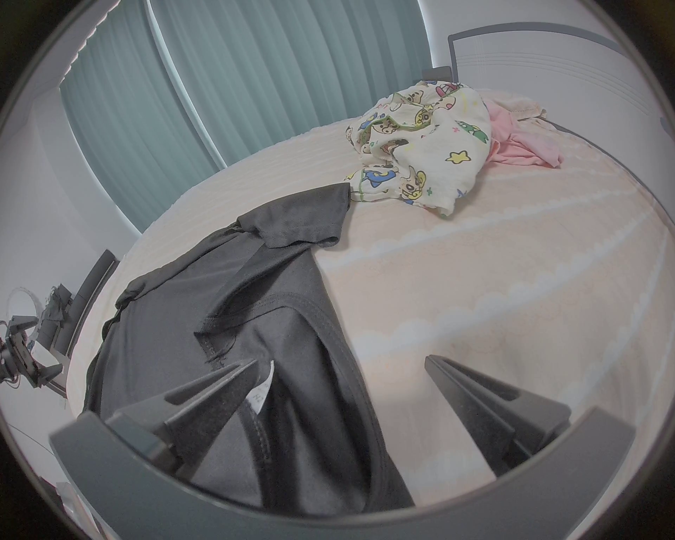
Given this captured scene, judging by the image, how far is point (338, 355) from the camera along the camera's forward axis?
102mm

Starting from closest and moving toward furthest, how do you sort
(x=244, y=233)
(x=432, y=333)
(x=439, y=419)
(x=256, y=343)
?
(x=439, y=419)
(x=432, y=333)
(x=256, y=343)
(x=244, y=233)

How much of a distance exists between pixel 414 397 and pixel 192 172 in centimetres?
199.8

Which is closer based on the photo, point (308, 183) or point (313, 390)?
point (313, 390)

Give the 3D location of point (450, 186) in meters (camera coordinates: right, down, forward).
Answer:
(0.101, -0.074, 0.137)

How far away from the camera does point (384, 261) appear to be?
14.5 centimetres

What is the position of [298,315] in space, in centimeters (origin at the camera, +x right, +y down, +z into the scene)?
(-2.7, 3.1, 12.3)

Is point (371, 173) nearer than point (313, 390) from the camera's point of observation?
No

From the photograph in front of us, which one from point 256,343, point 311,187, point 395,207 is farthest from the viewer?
point 311,187

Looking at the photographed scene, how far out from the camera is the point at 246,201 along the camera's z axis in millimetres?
338

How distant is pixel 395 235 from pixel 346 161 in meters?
0.249

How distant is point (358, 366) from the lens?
3.96 inches

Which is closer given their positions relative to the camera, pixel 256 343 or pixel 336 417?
pixel 336 417

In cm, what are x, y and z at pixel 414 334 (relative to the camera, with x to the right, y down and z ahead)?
(4.8, 3.9, 10.3)

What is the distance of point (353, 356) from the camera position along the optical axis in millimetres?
105

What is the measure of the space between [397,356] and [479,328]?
55mm

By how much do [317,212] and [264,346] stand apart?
130mm

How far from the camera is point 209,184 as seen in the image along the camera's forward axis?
775 mm

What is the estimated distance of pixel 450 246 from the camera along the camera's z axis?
135 mm

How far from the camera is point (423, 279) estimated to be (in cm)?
12.5

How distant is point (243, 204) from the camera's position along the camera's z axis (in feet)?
1.106

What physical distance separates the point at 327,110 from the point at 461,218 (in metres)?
1.447

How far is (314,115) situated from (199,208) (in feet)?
3.771
